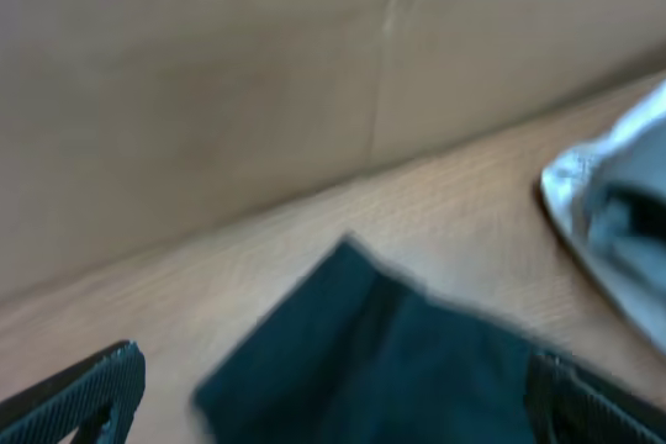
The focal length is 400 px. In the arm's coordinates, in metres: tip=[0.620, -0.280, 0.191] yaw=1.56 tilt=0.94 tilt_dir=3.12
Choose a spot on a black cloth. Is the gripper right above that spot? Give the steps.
Black cloth: at (366, 365)
Going straight down, the gripper lands at: (329, 407)
Offset right in the image ≈ 0.025 m
Offset up in the image ≈ 0.026 m
Image right, in the arm's axes = (cos(yaw), sin(yaw)) = (cos(1.56), sin(1.56)) = (0.011, 1.000)
Image up, in the arm's axes = (-sin(yaw), cos(yaw)) = (-1.000, 0.011)
Move = offset right × image right + offset up × image up = 0.025 × (0.011, 1.000) + 0.026 × (-1.000, 0.011) = (-0.026, 0.025) m
Goal = tip + move = (0.620, -0.280) + (-0.026, 0.025) = (0.594, -0.255) m
Length of the move = √((-0.026)² + 0.025²) = 0.036 m
Lined up (within 0.02 m)? 0.036 ≥ 0.02, so no
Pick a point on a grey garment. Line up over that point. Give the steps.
Grey garment: at (657, 191)
Going straight down, the gripper lands at: (329, 407)
Offset right in the image ≈ 0.180 m
Offset up in the image ≈ 0.106 m
Image right, in the arm's axes = (cos(yaw), sin(yaw)) = (cos(1.56), sin(1.56)) = (0.011, 1.000)
Image up, in the arm's axes = (-sin(yaw), cos(yaw)) = (-1.000, 0.011)
Move = offset right × image right + offset up × image up = 0.180 × (0.011, 1.000) + 0.106 × (-1.000, 0.011) = (-0.104, 0.181) m
Goal = tip + move = (0.620, -0.280) + (-0.104, 0.181) = (0.516, -0.099) m
Length of the move = √((-0.104)² + 0.181²) = 0.209 m
Already lined up (within 0.02 m)? 0.209 ≥ 0.02, so no
